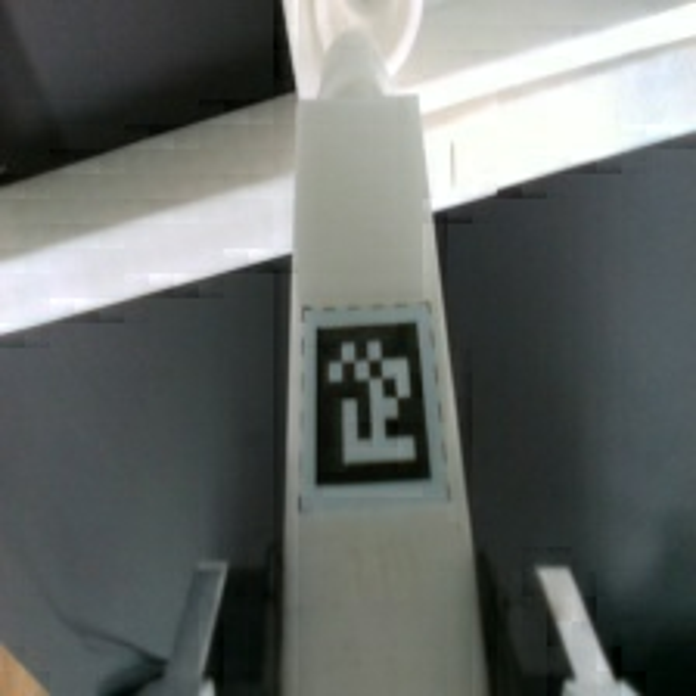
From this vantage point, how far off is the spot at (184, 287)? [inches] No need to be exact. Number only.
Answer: 9
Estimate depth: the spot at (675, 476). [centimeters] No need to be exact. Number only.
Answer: 32
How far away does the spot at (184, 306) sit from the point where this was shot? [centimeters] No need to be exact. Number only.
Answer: 24
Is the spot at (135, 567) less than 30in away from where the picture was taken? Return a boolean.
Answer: true
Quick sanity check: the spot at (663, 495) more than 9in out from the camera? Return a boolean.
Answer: true
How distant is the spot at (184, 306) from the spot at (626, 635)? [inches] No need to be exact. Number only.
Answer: 15
